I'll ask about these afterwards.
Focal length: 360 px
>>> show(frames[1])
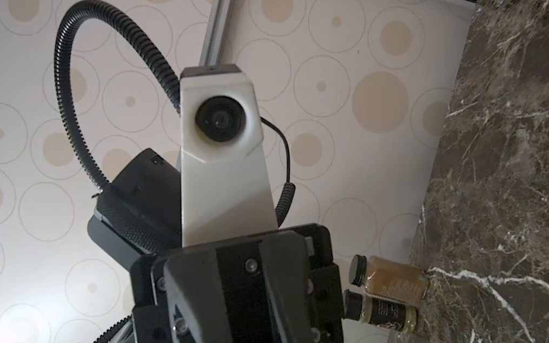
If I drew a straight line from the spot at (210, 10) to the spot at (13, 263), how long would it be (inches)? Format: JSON {"result_in": 23}
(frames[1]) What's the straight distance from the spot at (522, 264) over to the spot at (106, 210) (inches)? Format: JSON {"result_in": 14}
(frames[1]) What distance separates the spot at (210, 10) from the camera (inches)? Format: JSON {"result_in": 26}
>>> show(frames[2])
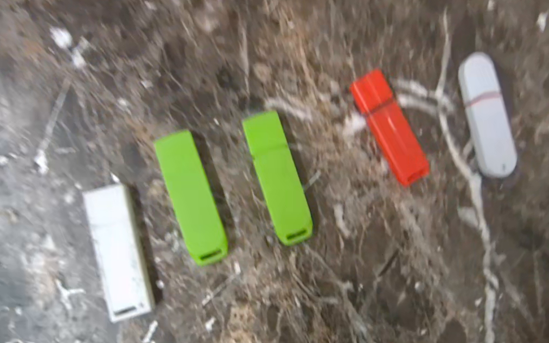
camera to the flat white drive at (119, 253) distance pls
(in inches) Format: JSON {"result_in": 7}
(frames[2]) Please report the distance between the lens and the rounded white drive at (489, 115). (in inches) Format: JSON {"result_in": 7}
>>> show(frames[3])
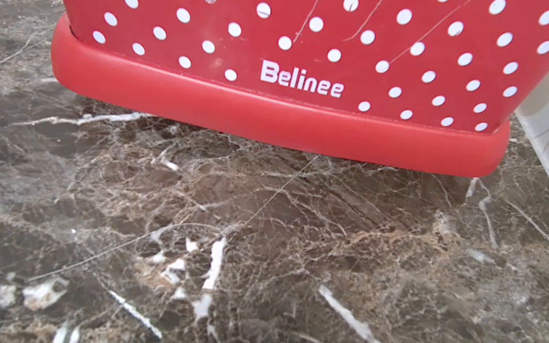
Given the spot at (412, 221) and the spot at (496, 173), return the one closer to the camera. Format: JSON {"result": "spot at (412, 221)"}
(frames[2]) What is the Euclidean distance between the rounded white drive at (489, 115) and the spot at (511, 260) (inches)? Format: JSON {"result_in": 3}
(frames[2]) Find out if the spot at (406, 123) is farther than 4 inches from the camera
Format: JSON {"result": true}
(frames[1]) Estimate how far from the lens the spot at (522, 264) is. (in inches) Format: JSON {"result_in": 13}
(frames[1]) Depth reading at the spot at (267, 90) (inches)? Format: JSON {"result_in": 27}
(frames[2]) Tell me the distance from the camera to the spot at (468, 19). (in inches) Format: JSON {"result_in": 8}
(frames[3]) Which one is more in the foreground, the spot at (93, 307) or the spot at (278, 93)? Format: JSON {"result": "spot at (93, 307)"}
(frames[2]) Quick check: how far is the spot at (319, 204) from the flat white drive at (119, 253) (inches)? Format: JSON {"result_in": 4}
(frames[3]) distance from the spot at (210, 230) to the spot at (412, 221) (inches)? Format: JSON {"result_in": 5}
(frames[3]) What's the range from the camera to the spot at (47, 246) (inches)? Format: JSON {"result_in": 7}
